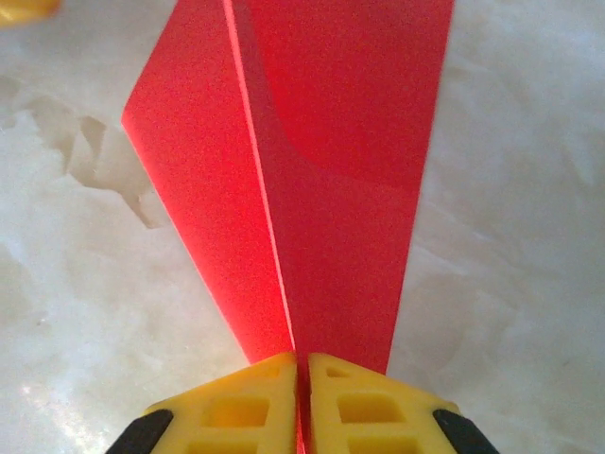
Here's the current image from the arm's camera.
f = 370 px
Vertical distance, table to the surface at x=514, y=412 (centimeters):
0.0
